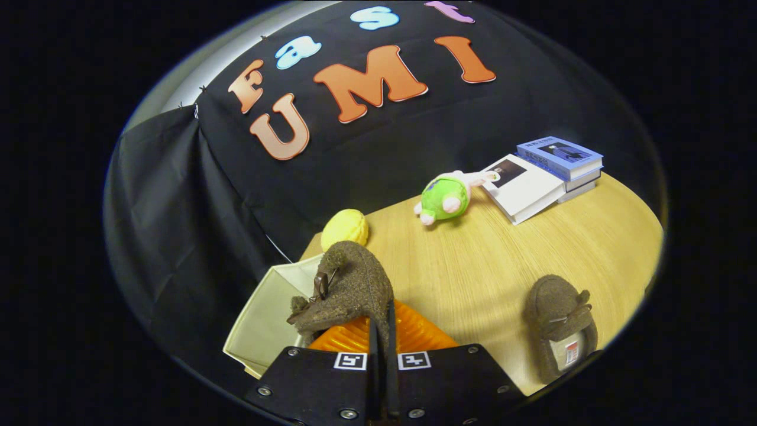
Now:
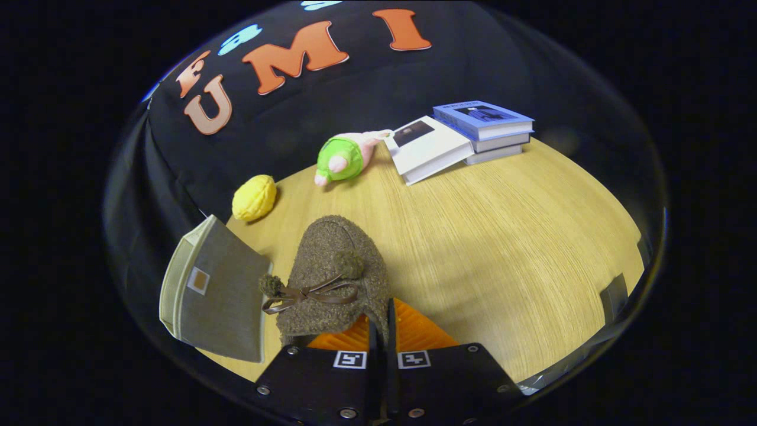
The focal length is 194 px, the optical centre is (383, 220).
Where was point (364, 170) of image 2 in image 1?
[466, 210]
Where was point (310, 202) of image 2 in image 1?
[413, 239]
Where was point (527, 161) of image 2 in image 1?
[600, 195]
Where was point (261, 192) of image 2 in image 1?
[358, 227]
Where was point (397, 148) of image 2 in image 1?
[496, 188]
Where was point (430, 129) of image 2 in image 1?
[522, 169]
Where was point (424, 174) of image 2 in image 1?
[529, 214]
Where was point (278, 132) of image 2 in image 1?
[361, 165]
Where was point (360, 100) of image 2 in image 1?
[444, 136]
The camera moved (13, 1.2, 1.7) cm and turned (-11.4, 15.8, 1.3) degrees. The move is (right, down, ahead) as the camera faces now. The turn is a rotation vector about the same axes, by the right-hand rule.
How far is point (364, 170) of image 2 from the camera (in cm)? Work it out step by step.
In image 1: (466, 210)
Lens distortion: too large to triangulate
Estimated depth ≈ 48.6 cm
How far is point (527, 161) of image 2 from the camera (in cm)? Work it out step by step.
In image 1: (600, 195)
Lens distortion: too large to triangulate
Estimated depth ≈ 32.9 cm
